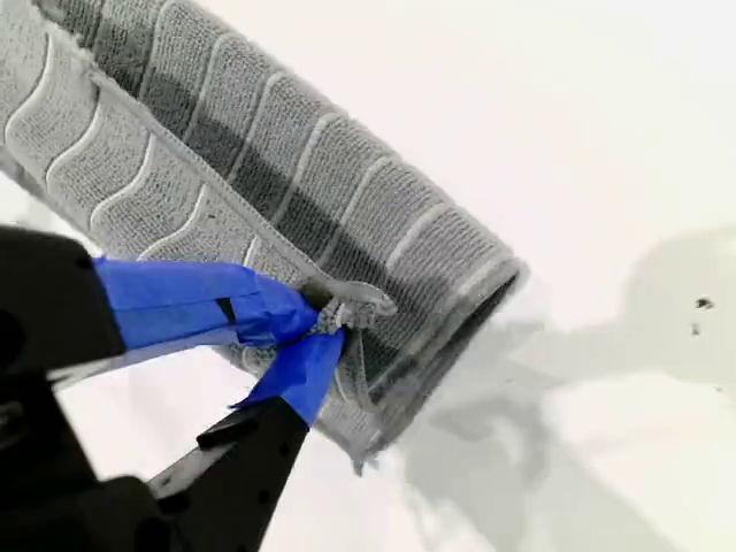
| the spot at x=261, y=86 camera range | 6.6 in |
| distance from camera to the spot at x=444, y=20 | 6.5 in |
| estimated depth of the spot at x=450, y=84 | 6.7 in |
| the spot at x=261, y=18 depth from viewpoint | 7.3 in |
